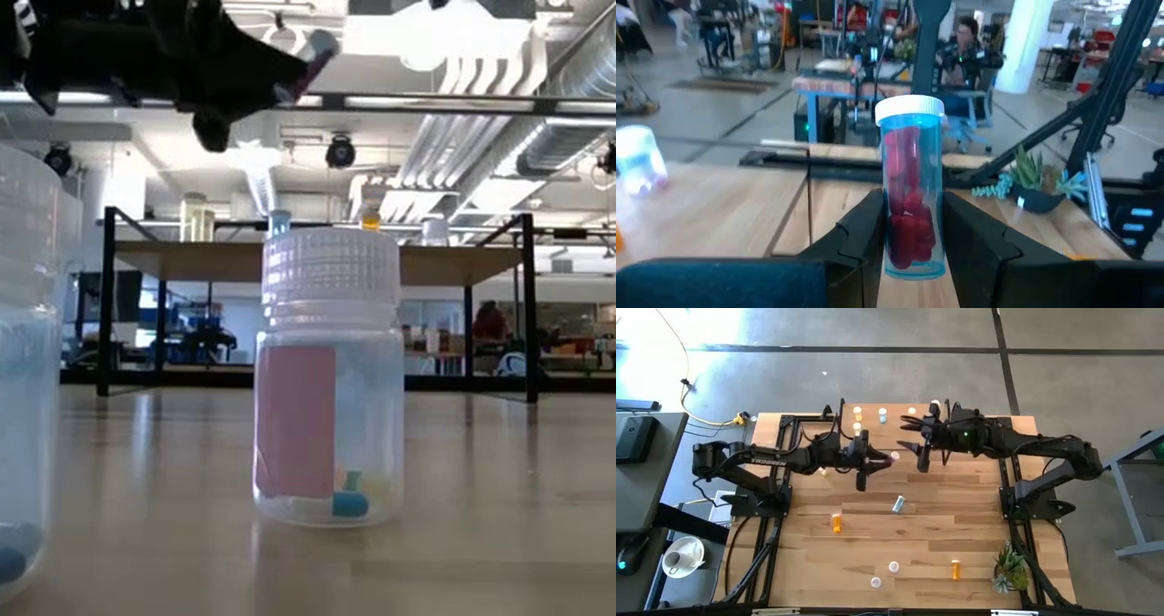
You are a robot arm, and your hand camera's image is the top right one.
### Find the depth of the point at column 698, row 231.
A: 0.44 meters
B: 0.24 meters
B

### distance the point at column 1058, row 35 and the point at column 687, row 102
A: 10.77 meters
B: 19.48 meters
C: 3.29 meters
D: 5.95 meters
D

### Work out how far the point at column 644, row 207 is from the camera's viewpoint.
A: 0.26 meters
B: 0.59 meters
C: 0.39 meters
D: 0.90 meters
A

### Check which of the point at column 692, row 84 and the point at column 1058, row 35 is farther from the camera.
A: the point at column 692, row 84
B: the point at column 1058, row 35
B

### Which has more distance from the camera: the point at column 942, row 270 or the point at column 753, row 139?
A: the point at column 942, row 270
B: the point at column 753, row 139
B

